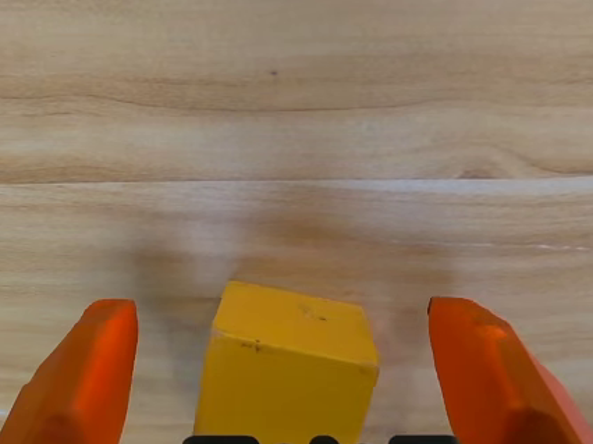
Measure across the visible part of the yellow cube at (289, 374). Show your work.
Physical size ≈ 3.7 cm
Endpoints: (207, 358), (371, 391)
Size in pixels = sqrt((371 - 207)^2 + (391 - 358)^2) = 167 px
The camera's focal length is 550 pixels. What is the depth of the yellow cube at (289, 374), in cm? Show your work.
Distance = focal length * physical size / size in pixels = 550 * 3.7 / 167 = 12.2 cm
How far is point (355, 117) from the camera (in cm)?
14.5
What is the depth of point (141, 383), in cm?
17.2
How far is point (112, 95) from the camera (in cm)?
14.7
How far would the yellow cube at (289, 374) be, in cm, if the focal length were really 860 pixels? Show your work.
Distance = focal length * physical size / size in pixels = 860 * 3.7 / 167 = 19.1 cm
